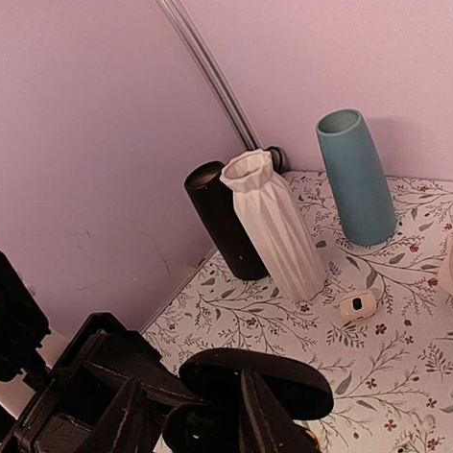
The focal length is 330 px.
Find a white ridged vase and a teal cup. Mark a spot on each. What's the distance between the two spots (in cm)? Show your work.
White ridged vase: at (267, 210), depth ~ 39.3 cm
Teal cup: at (361, 191), depth ~ 42.4 cm
Difference in the image plane ~ 15.4 cm
Depth difference = 42.4 - 39.3 = 3.1 cm
Straight-line distance = sqrt(difference in the image plane**2 + depth difference**2) = sqrt(15.4**2 + 3.1**2) = 15.7 cm
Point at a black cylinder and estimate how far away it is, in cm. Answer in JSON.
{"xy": [211, 198], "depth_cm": 48.3}
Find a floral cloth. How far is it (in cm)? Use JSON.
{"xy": [412, 362], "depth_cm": 31.3}
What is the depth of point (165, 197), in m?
0.704
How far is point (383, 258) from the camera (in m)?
0.453
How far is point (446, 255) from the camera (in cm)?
35.7
